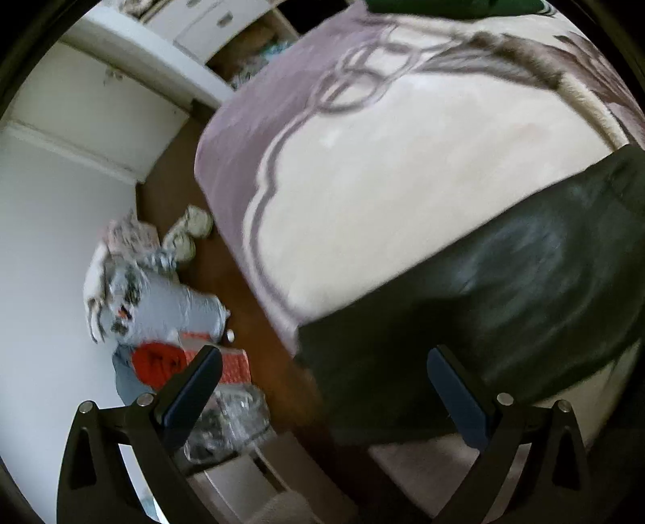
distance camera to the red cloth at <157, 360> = 23.8 inches
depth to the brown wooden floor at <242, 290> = 34.4 inches
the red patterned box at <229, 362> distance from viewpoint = 28.8 inches
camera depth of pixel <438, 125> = 7.3 inches
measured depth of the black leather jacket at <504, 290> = 5.4 inches
